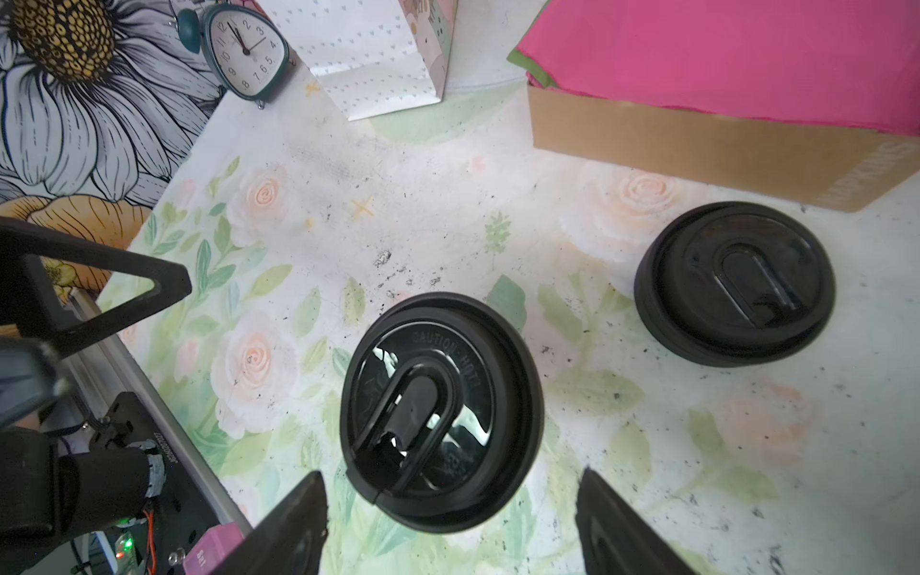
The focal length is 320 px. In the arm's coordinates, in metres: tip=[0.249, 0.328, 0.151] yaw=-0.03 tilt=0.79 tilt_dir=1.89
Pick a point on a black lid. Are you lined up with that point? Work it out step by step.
Black lid: pixel (442, 396)
Where the gripper would land, going straight down: (476, 467)
Error right in the image ≈ -0.013 m
Error up in the image ≈ 0.024 m
Image right, in the arm's axes = (cos(yaw), sin(yaw)) = (cos(-0.03), sin(-0.03)) = (1.000, -0.030)
Image up, in the arm's axes = (-sin(yaw), cos(yaw)) = (0.030, 1.000)
Move = error right × image right + error up × image up = -0.013 × (1.000, -0.030) + 0.024 × (0.030, 1.000) = (-0.012, 0.024) m
New position = tip + move = (0.249, 0.328) + (-0.012, 0.024) = (0.237, 0.352) m
Length of the move = √((-0.012)² + 0.024²) = 0.027 m
Lined up (within 0.02 m)? 0.027 ≥ 0.02, so no
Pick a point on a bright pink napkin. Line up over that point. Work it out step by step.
Bright pink napkin: pixel (790, 61)
Where the gripper would land, going straight down: (476, 467)
Error right in the image ≈ 0.170 m
Error up in the image ≈ 0.200 m
Image right, in the arm's axes = (cos(yaw), sin(yaw)) = (cos(-0.03), sin(-0.03)) = (1.000, -0.030)
Image up, in the arm's axes = (-sin(yaw), cos(yaw)) = (0.030, 1.000)
Move = error right × image right + error up × image up = 0.170 × (1.000, -0.030) + 0.200 × (0.030, 1.000) = (0.176, 0.195) m
New position = tip + move = (0.249, 0.328) + (0.176, 0.195) = (0.425, 0.523) m
Length of the move = √(0.176² + 0.195²) = 0.263 m
Lined up already (within 0.02 m)? 0.263 ≥ 0.02, so no
